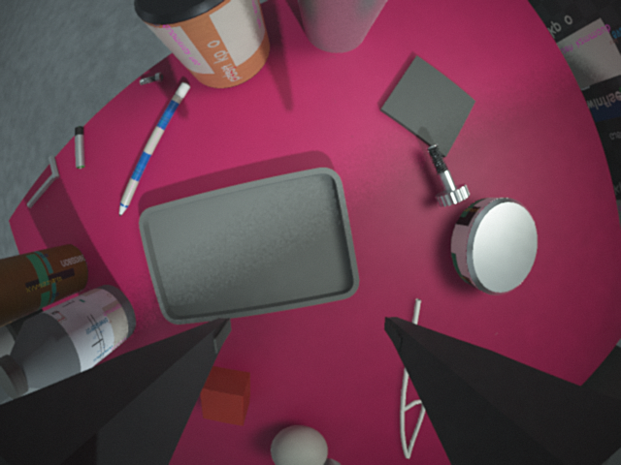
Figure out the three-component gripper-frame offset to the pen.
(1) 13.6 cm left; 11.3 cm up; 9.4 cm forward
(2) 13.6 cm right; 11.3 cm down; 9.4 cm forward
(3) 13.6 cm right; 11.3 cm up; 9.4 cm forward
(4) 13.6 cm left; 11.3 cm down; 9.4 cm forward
(1) 13.6 cm left; 11.3 cm up; 9.4 cm forward
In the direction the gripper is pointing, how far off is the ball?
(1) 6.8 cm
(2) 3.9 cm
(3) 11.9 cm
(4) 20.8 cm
(1) 6.8 cm
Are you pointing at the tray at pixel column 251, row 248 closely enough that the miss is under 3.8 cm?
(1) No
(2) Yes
(1) No
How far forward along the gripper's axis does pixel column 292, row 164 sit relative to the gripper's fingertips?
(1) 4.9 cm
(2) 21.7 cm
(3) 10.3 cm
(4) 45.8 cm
(3) 10.3 cm
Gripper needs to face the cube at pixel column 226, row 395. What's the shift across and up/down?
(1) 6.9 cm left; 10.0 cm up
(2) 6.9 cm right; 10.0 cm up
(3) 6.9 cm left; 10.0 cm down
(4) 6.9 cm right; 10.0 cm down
(3) 6.9 cm left; 10.0 cm down
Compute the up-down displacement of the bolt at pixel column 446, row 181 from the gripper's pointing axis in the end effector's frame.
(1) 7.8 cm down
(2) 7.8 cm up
(2) 7.8 cm up
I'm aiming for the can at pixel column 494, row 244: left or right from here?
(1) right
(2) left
(1) right
